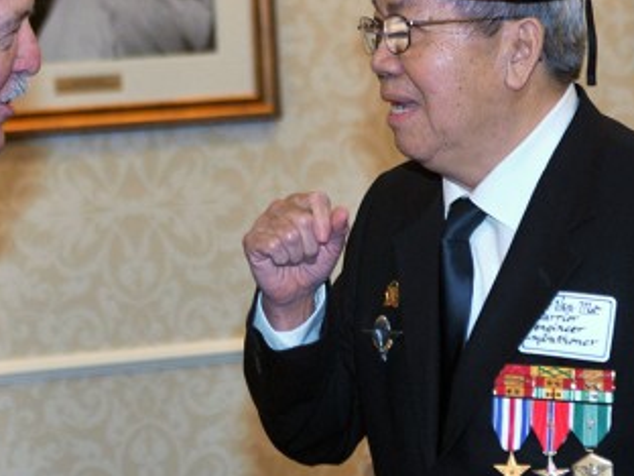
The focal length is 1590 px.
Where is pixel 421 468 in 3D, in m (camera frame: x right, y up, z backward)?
(0.13, -0.30, -2.05)

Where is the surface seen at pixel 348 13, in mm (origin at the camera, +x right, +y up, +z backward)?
(76, 547, -3901)

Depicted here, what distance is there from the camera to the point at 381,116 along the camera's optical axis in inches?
157

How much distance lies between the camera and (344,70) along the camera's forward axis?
393 cm

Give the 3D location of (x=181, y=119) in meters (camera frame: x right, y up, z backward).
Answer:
(-0.32, 0.28, -3.76)

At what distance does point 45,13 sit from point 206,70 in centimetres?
40

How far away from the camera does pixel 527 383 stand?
200cm

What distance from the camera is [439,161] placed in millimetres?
2133

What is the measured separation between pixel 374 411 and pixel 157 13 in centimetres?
177

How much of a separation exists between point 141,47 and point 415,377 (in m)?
1.83

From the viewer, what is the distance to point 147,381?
3.85m

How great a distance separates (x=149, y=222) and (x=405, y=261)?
5.69 feet

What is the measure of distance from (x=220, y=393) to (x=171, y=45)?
86 cm

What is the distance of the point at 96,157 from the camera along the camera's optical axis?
3769 millimetres

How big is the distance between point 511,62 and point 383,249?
0.33 metres

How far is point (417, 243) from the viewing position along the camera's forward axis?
2171 mm

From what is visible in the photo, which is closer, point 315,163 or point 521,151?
point 521,151

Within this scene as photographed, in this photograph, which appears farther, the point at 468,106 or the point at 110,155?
the point at 110,155

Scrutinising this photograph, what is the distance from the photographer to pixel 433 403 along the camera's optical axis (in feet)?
6.73

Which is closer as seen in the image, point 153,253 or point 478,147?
point 478,147

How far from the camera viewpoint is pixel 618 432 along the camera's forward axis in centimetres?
196
